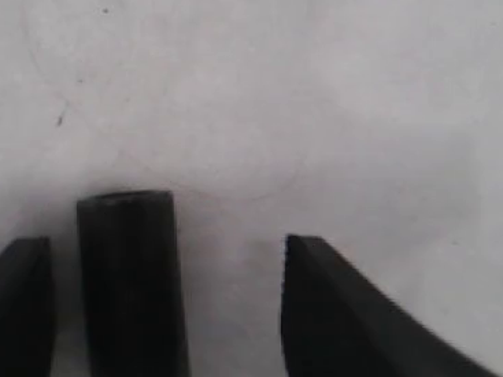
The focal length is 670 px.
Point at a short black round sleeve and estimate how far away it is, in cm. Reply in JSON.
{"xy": [130, 296], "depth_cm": 11.3}
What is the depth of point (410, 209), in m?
0.153
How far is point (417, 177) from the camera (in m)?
0.154
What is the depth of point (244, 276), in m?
0.140
